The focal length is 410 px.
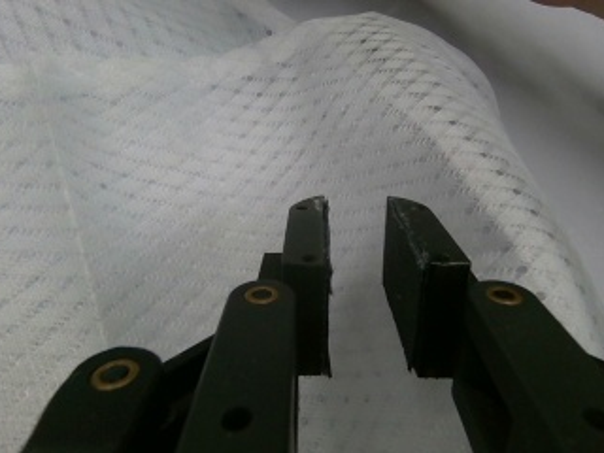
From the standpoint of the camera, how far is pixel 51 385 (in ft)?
0.311

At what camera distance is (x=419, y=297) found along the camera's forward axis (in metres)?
0.079

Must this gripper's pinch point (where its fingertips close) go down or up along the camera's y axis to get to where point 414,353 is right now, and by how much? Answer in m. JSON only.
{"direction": "down", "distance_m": 0.024}

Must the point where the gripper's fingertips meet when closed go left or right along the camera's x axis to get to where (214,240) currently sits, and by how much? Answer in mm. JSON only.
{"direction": "left", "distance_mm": 40}

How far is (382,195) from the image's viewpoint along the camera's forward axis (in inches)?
5.34

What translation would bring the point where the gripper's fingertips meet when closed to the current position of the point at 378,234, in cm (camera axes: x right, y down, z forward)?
(1.1, 0.1, 2.0)

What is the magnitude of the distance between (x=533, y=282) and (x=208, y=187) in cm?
9.7

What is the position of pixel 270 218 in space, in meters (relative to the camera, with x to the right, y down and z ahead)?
(-0.010, -0.003, 0.129)

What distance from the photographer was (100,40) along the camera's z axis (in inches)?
5.16

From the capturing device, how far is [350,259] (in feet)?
0.423

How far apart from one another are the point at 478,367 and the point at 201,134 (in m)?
0.105

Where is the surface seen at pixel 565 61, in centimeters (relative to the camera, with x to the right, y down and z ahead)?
(16.0, -10.0, 24.2)

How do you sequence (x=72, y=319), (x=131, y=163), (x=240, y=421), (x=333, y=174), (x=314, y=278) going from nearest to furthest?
(x=240, y=421)
(x=314, y=278)
(x=72, y=319)
(x=131, y=163)
(x=333, y=174)

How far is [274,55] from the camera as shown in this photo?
0.510 ft

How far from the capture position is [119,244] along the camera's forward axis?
11.3 cm

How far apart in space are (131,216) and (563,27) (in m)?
0.286

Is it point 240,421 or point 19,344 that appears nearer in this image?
point 240,421

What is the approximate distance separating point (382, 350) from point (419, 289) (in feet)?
0.137

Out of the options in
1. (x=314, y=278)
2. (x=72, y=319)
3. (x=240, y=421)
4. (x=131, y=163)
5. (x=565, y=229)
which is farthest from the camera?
(x=565, y=229)

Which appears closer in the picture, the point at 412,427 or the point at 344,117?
the point at 412,427

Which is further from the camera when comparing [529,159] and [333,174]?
[529,159]

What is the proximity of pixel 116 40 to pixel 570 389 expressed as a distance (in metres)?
0.149

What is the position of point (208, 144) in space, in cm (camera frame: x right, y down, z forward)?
(-3.0, -2.7, 13.4)

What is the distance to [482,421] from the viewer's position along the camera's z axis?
0.067 metres

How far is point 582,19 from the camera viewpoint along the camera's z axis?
271 millimetres

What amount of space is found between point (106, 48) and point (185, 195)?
0.180ft

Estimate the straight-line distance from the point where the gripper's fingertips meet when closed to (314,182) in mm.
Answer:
33
